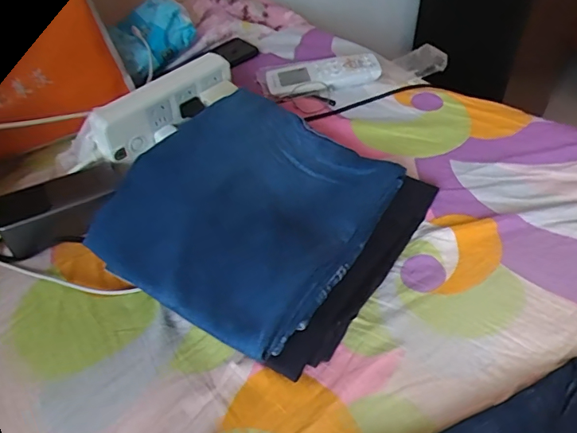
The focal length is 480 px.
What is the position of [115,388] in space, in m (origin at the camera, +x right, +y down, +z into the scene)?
(-0.147, 0.146, 0.405)

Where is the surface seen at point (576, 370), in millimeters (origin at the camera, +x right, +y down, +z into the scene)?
(226, 121, 375)

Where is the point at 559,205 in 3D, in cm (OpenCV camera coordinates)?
(27.9, -1.1, 49.3)

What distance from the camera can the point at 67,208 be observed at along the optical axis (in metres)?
0.48

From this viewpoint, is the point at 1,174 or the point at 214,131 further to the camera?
the point at 1,174

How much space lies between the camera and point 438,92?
0.64 m

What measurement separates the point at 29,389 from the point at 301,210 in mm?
286

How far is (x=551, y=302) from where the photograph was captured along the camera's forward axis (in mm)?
429

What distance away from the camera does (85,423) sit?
0.39m

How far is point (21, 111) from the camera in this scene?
0.59m

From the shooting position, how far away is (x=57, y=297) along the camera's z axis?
1.541 ft

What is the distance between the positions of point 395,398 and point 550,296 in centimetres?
17.5

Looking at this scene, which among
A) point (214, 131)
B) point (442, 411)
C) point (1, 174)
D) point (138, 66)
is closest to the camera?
point (442, 411)

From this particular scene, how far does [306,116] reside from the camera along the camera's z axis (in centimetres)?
62.5

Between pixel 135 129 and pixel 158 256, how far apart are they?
0.19 metres

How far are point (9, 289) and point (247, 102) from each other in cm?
31.0

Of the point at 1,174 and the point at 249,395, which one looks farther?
the point at 1,174

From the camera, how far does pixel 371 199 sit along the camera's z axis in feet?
1.58

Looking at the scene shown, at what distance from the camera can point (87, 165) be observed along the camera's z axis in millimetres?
528

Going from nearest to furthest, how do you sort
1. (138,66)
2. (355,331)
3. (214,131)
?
(355,331) → (214,131) → (138,66)

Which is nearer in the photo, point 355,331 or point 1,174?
point 355,331

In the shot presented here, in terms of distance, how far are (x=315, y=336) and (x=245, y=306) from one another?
65 mm

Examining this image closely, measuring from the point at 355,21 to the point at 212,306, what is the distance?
1005 mm
